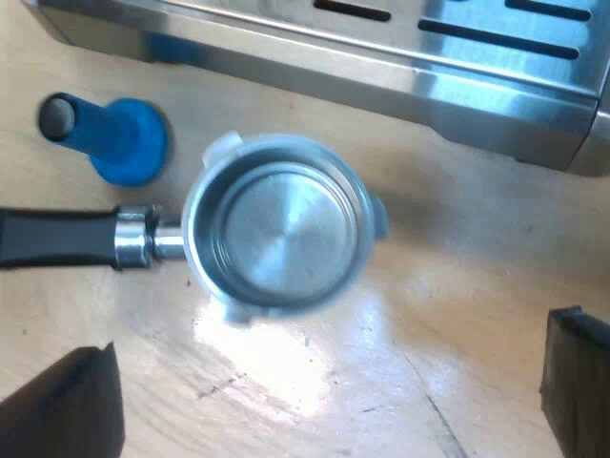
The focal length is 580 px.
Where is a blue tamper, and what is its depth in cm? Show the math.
Position in the image: (119, 139)
Edge pixels: (43, 135), (170, 146)
Apparent span = sqrt((170 - 43)^2 + (146 - 135)^2) = 127 px
Actual span ≈ 7.1 cm
Depth = focal length * actual span / apparent span = 580 * 7.1 / 127 = 32.4 cm
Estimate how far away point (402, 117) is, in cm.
28.9
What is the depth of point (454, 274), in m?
0.299
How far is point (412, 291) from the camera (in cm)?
30.4
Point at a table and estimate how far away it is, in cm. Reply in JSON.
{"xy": [457, 286], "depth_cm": 29.9}
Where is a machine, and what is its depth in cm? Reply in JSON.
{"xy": [400, 68], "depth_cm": 25.3}
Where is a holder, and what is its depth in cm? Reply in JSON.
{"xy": [276, 224], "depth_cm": 21.6}
